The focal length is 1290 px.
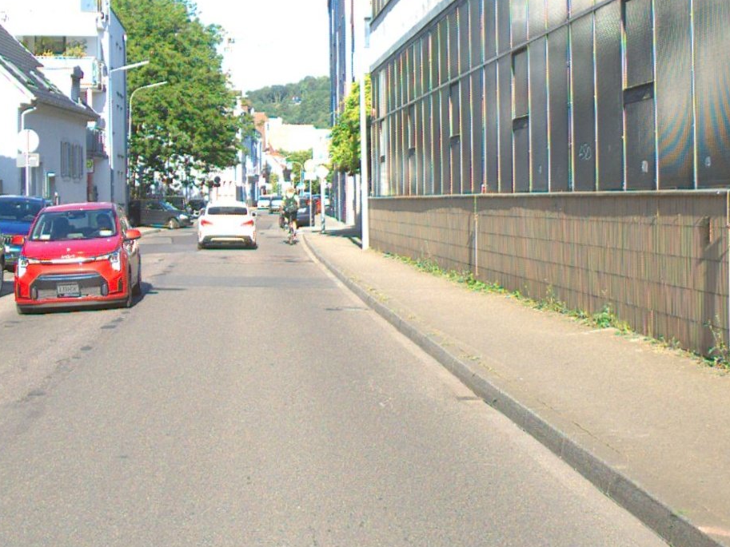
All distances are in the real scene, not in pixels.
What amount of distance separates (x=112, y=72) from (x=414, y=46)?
3554 centimetres

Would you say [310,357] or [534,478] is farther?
[310,357]

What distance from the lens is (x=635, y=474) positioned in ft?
22.2

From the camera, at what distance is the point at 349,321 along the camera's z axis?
16.8m

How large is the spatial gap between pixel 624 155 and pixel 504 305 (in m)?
3.87

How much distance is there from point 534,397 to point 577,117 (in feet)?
20.9

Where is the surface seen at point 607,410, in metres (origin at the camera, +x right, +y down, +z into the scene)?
(1.59, 0.85, 8.59)

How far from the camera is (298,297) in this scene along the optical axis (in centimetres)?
2100

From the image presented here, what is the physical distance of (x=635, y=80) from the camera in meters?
12.9

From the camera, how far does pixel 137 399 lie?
9818mm

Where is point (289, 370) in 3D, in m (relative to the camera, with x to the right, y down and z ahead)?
(-0.68, 0.83, 11.75)

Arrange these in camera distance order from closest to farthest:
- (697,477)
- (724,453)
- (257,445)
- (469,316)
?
(697,477), (724,453), (257,445), (469,316)

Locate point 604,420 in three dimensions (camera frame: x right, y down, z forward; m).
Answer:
(1.50, 0.87, 8.20)

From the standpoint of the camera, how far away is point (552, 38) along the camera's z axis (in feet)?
52.8

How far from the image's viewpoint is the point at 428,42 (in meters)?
25.2

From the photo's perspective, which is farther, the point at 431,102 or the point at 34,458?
the point at 431,102

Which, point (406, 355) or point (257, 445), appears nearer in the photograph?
point (257, 445)

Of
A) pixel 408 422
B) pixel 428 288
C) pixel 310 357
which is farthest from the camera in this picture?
pixel 428 288

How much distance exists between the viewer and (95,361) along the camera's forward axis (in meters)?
12.1

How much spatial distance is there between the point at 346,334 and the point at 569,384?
5.58m

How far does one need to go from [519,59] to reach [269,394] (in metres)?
9.03

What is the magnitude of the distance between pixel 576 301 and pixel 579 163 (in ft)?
4.96

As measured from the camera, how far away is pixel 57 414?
9124mm
